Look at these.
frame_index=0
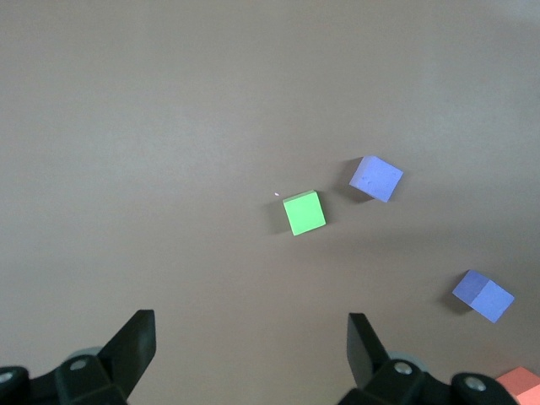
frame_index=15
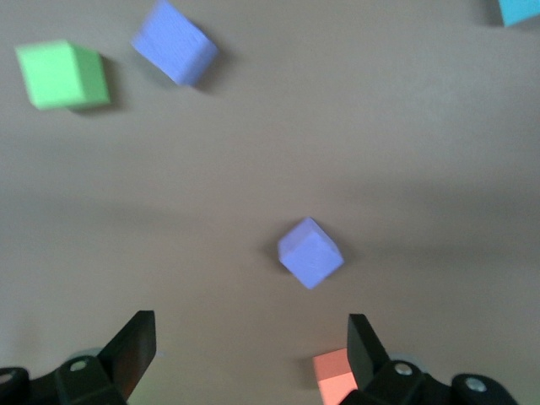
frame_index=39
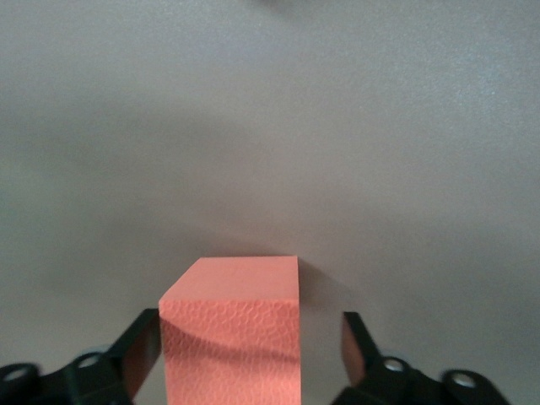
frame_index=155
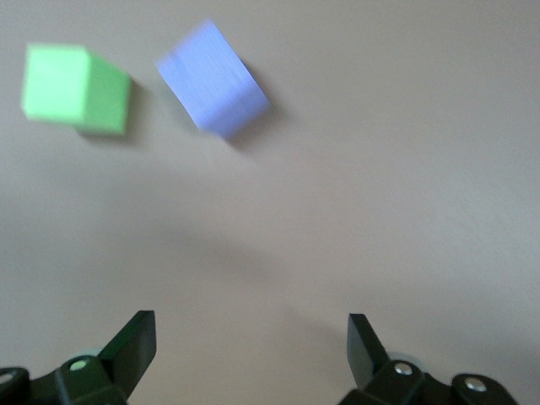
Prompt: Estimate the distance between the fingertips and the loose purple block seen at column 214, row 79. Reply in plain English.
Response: The distance separating the loose purple block seen at column 214, row 79 from the fingertips is 191 mm.

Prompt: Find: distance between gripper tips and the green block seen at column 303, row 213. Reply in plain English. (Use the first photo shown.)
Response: Distance from the claw tips to the green block seen at column 303, row 213 is estimated at 407 mm.

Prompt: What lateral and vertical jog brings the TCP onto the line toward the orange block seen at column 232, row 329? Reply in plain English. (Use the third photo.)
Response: You point straight at the orange block seen at column 232, row 329 after moving 5 mm left and 17 mm up.

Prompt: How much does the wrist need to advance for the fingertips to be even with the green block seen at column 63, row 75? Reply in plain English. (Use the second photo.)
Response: Only counting the approach direction, the green block seen at column 63, row 75 is forward of the fingertip plane by 206 mm.

